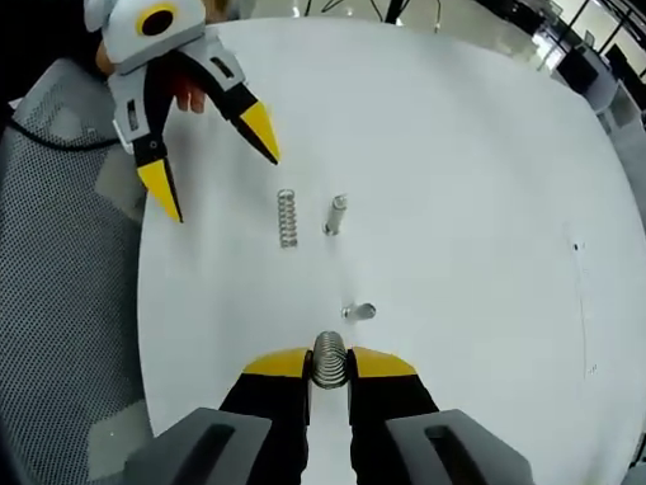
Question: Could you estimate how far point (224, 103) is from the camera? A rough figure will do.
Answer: 0.17m

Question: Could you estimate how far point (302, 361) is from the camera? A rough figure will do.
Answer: 0.10m

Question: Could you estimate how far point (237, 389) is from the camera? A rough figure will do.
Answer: 0.08m

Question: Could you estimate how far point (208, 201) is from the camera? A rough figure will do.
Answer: 0.25m

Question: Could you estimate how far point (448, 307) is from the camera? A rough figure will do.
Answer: 0.24m

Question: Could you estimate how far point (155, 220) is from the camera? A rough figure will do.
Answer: 0.24m

